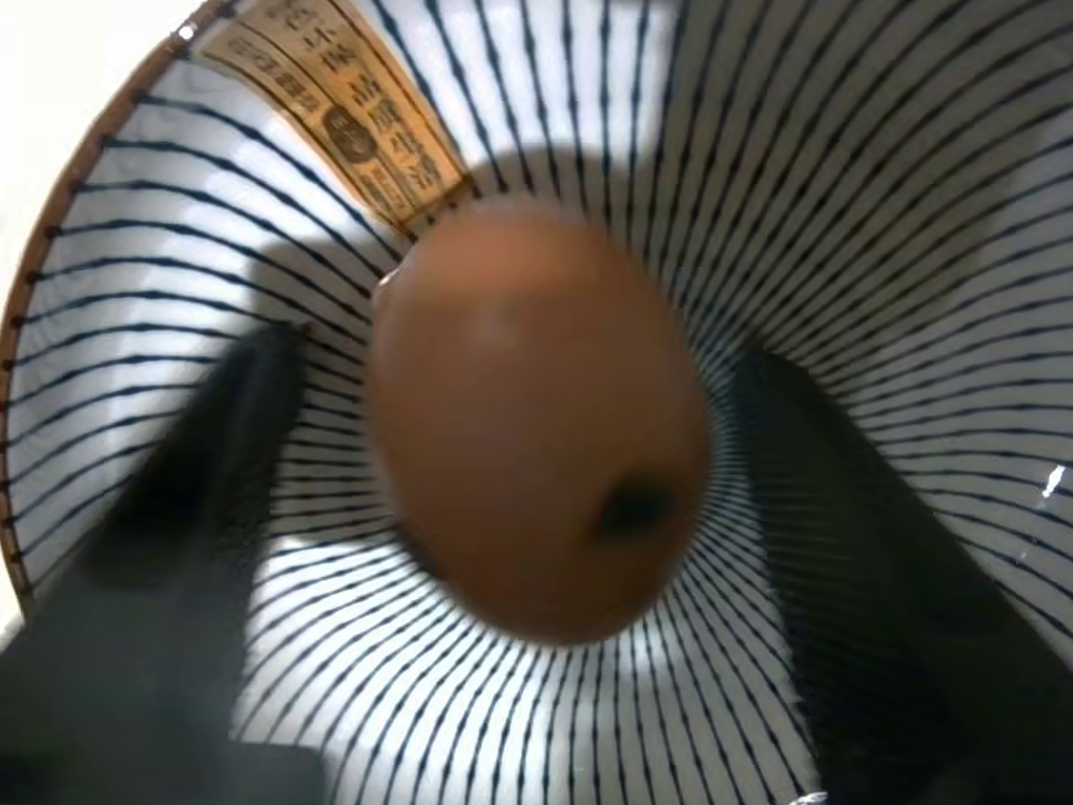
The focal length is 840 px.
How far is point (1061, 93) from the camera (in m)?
0.105
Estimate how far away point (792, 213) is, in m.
0.118
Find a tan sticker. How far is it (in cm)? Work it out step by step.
Pixel: (299, 47)
Edge pixels: (312, 144), (392, 54)
Span in the image = √((392 - 312)² + (144 - 54)²) = 120 px
Real span ≈ 1.5 cm
Depth = focal length × real span / span in the image = 840 × 1.5 / 120 = 10.5 cm
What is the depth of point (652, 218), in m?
0.118
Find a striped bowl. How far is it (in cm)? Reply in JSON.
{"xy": [905, 138], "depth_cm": 11.1}
